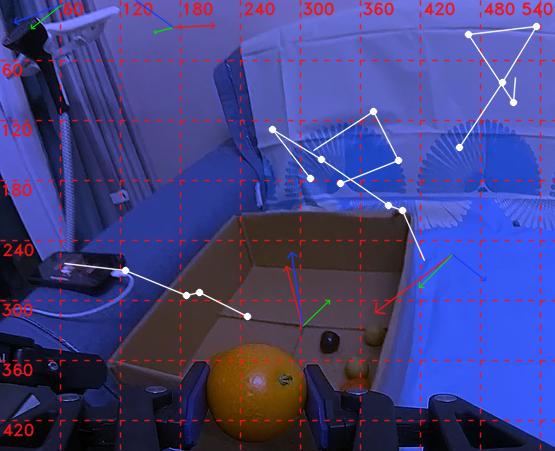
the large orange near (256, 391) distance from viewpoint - 11.0 cm
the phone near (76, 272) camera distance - 50.0 cm
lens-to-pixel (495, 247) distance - 61.3 cm
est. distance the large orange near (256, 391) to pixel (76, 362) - 11.9 cm
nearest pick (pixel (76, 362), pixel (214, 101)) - pixel (76, 362)
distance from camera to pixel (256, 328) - 53.9 cm
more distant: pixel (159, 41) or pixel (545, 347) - pixel (159, 41)
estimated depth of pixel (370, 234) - 57.0 cm
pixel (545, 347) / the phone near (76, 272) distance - 62.7 cm
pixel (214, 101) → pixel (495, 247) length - 83.0 cm
